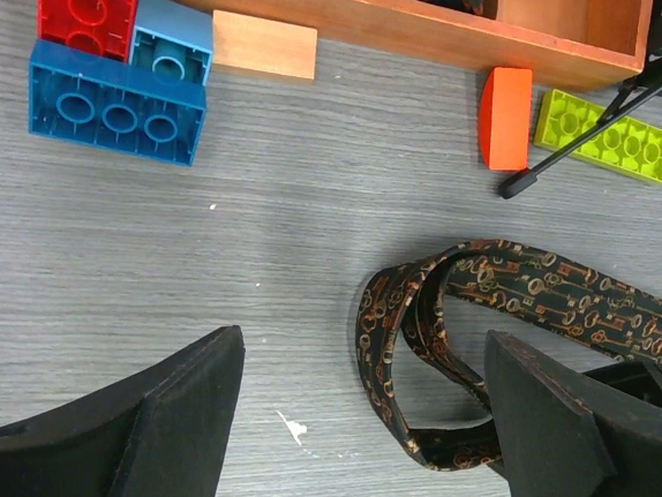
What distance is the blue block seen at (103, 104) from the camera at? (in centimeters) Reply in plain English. The camera sees the blue block seen at (103, 104) at a depth of 20.1 cm.
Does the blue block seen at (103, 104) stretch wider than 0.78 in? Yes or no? Yes.
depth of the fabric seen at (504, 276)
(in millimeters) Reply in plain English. The fabric seen at (504, 276) lies at roughly 288 mm from the camera.
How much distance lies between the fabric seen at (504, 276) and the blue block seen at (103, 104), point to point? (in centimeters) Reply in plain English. The distance from the fabric seen at (504, 276) to the blue block seen at (103, 104) is 21.7 cm.
